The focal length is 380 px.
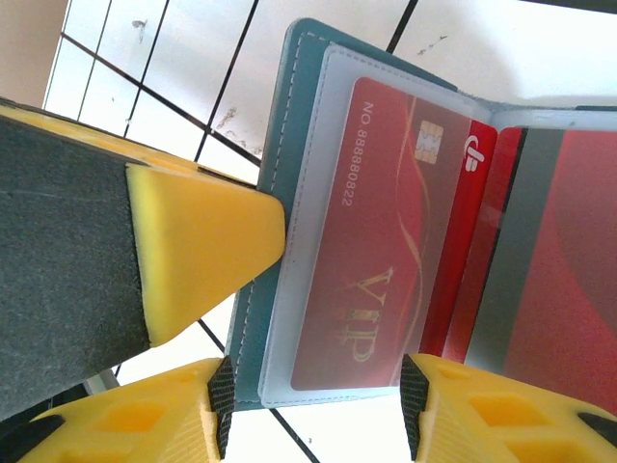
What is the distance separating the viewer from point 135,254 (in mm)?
66

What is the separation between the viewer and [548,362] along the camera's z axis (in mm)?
105

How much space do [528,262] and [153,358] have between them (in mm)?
235

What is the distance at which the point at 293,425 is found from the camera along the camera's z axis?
17.7 centimetres

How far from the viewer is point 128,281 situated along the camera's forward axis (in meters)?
0.066

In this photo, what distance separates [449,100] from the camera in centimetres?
11.1

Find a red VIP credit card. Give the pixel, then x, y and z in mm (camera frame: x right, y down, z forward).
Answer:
(386, 232), at (22, -1, 108)

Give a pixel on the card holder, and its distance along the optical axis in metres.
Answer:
[265,290], 0.095 metres

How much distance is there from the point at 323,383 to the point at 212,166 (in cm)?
15.9

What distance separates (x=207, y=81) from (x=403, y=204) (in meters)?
0.178

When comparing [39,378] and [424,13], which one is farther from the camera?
[424,13]

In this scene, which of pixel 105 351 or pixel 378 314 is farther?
pixel 378 314

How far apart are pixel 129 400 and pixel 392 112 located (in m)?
0.090

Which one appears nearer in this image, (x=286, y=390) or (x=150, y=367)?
(x=286, y=390)

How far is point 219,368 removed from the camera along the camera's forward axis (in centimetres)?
8.4

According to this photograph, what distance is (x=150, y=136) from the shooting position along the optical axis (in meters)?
0.274

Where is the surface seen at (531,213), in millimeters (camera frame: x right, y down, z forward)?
(66, -6, 111)

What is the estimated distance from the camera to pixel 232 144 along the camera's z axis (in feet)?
0.714

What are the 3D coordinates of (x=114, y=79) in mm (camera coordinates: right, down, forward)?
(-163, -131, 318)
